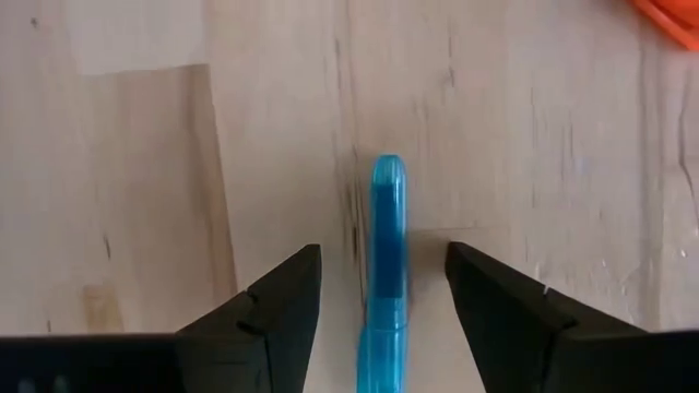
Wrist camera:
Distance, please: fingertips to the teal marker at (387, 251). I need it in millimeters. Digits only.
14

